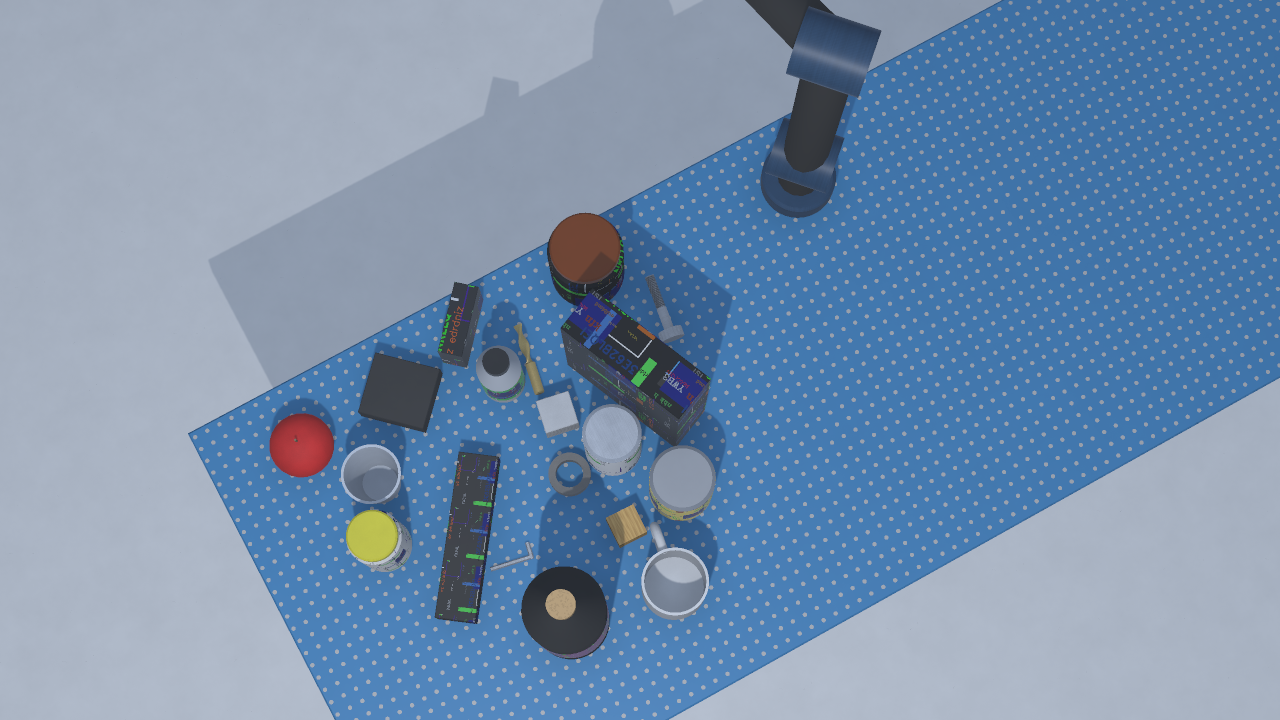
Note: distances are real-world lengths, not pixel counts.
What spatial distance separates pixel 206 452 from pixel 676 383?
58.9 cm

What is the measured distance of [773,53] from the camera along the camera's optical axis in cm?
314.4

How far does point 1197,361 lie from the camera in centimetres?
233.1

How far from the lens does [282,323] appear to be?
306.5 centimetres

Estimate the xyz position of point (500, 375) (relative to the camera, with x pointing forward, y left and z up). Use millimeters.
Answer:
(2207, 155, -17)

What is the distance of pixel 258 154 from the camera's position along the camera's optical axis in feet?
10.219

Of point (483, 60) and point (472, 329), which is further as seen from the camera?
point (483, 60)

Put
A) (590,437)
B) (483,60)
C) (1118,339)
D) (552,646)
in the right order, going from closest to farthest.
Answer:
(552,646) < (590,437) < (1118,339) < (483,60)

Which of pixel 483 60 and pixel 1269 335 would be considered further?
pixel 483 60

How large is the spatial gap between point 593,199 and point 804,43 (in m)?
1.270

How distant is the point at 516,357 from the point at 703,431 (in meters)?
0.244

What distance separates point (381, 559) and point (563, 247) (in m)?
0.400

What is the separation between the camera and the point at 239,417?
2320 millimetres

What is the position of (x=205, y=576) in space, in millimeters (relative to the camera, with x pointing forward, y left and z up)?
(2995, 656, -327)

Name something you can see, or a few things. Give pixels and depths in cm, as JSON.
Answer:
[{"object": "block", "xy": [626, 526], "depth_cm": 226.1}]

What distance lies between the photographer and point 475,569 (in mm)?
2250

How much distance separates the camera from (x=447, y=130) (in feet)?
10.242

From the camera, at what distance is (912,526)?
229.6cm
